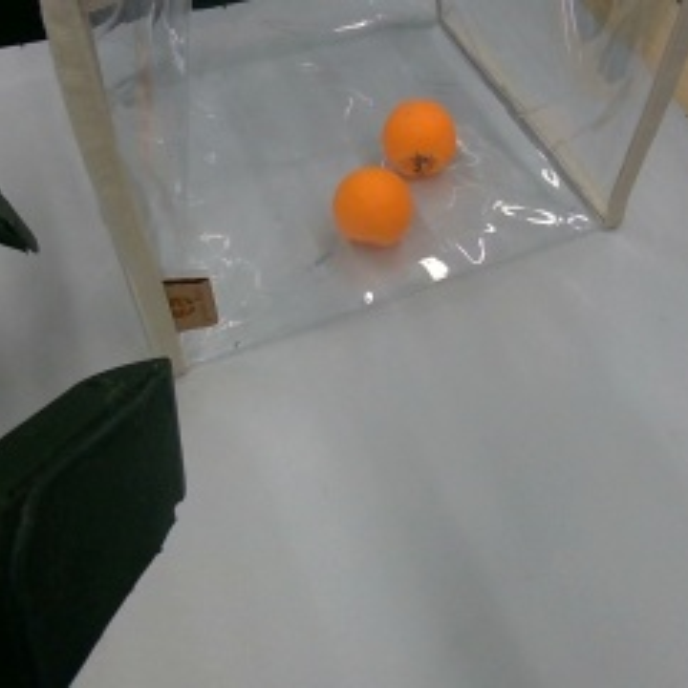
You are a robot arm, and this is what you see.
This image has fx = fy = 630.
Q: If a robot that mixes up left and right were told to grab the one on the right in this view, which of the small tag at x=190, y=296 or the orange ball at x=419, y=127 would it grab?
1: the small tag
2: the orange ball
A: 1: the small tag
Q: Which way in the image would the orange ball need to slide to cover the small tag at x=190, y=296, right or left?
1: right
2: left
A: 2: left
